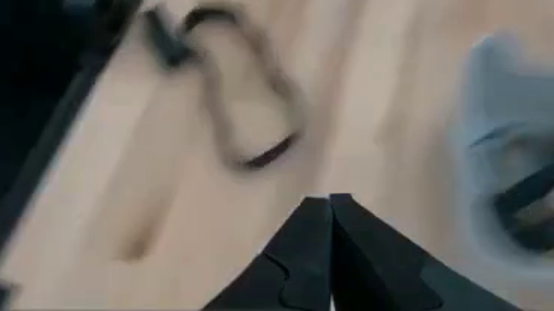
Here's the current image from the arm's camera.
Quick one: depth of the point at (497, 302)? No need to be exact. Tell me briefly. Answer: The point at (497, 302) lies at roughly 61 millimeters from the camera.
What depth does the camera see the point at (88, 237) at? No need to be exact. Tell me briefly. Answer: The point at (88, 237) is at a depth of 325 millimeters.
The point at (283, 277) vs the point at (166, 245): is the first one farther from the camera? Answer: No.
